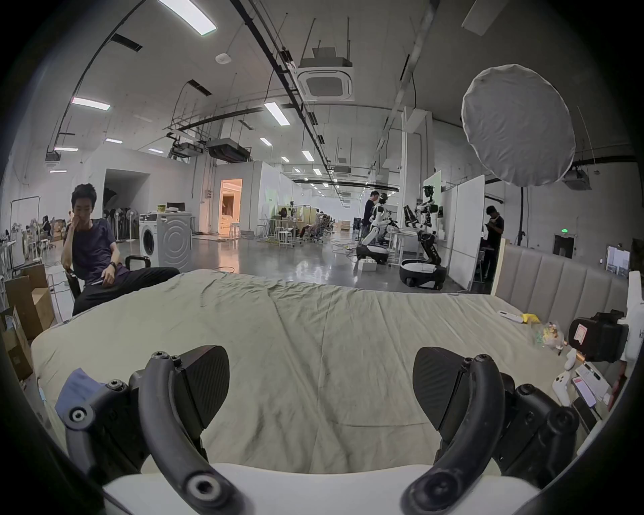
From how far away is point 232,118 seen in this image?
5.202 metres

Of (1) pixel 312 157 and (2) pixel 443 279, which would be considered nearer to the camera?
(2) pixel 443 279

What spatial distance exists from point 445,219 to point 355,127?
5.014 metres

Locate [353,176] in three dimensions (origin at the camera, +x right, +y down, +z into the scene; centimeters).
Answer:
(129.0, -342.4, 741.5)

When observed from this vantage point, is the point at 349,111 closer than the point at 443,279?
No

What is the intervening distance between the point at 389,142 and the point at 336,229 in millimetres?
3947

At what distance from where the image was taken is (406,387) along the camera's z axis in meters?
0.345

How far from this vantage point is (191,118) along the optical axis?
444.6 cm

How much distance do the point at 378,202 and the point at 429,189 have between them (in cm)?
150.8

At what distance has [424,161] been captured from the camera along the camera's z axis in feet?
16.755

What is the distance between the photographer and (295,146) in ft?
22.371

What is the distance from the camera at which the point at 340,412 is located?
284 mm

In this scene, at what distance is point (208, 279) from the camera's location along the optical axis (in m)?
0.911

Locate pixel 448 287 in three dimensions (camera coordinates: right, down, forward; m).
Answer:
(1.994, 0.459, 2.578)

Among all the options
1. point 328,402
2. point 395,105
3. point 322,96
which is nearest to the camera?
point 328,402

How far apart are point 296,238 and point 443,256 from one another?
15.782 ft

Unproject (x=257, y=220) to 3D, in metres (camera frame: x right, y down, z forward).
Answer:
(-2.388, -1.397, 6.735)

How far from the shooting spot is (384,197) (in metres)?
3.875

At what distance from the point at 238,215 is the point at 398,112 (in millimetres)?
6974

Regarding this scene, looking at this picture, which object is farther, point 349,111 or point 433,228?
point 349,111

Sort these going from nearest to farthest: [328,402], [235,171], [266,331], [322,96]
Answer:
1. [328,402]
2. [266,331]
3. [322,96]
4. [235,171]

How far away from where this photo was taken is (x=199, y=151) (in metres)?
5.591

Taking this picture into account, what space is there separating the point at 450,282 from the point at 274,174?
721.9cm
